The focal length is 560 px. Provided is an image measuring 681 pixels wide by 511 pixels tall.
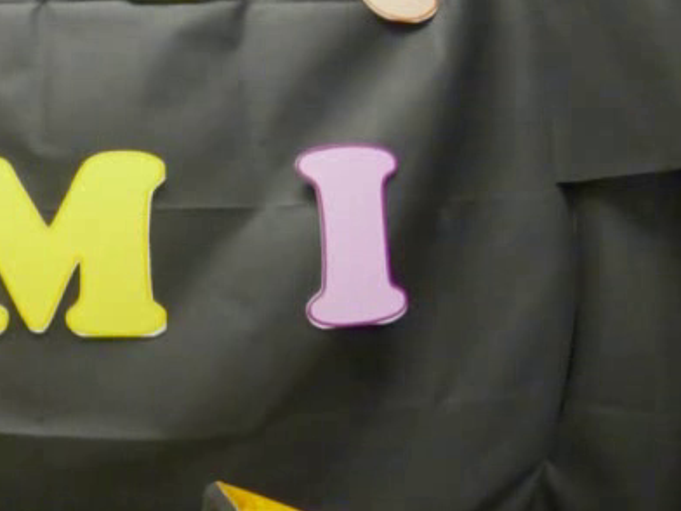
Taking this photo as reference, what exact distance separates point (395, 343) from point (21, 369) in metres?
0.579

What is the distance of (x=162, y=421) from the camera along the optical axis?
76.0 centimetres

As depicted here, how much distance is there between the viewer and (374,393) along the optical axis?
88.6 centimetres

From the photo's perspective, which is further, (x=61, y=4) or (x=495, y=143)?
(x=495, y=143)

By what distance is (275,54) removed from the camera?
846 mm

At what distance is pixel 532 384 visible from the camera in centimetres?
98.3

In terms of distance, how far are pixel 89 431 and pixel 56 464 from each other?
0.268 feet

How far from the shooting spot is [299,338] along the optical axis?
83.1 centimetres

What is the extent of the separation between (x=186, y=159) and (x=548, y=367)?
78.1cm

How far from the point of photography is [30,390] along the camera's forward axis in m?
0.700

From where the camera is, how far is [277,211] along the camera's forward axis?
2.739 feet

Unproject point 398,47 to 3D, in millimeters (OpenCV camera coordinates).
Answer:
(132, -399, 922)

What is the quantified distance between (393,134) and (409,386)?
457 millimetres

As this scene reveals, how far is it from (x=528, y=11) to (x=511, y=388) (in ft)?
2.580

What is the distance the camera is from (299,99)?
0.856 m

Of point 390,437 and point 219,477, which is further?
point 390,437

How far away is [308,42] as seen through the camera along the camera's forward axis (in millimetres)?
863

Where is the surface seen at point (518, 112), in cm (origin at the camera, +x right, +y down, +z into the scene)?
(35.7, -28.3, 97.5)

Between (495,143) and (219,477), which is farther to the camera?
(495,143)

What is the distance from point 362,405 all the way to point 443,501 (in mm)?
301

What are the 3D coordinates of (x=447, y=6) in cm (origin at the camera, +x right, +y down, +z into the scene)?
(25.2, -50.9, 95.1)
